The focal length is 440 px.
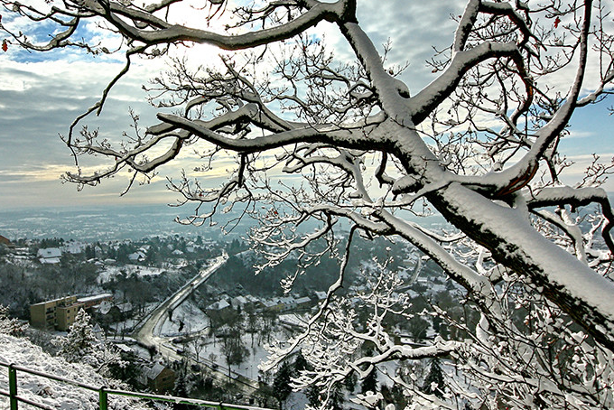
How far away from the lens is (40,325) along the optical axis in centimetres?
4925

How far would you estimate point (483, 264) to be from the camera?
629 cm

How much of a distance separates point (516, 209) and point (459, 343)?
1100 mm

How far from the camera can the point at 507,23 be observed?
6.22 metres

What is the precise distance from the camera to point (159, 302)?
74.7 meters

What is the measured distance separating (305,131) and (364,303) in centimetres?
370

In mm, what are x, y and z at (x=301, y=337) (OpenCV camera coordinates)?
(-132, 1673, 5686)

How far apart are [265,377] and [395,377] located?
2965 millimetres

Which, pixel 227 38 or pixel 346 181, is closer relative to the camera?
pixel 227 38

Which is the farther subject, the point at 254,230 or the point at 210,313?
the point at 210,313

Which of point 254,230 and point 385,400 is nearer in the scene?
point 385,400

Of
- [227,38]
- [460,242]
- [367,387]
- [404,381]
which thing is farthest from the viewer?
[460,242]

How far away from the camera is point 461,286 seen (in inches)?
155

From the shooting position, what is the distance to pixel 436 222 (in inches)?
278

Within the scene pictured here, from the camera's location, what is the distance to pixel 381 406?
3720 mm

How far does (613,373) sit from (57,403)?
38.6 ft

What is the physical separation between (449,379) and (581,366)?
0.95m

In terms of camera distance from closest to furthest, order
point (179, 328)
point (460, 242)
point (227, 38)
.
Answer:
1. point (227, 38)
2. point (460, 242)
3. point (179, 328)

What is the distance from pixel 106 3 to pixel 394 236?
3761 mm

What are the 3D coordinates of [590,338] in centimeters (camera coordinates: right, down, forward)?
(177, 84, 305)

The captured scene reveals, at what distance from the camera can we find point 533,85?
4.83 m

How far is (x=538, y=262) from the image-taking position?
286 cm

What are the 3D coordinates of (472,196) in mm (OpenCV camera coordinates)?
(1116, -68, 3228)
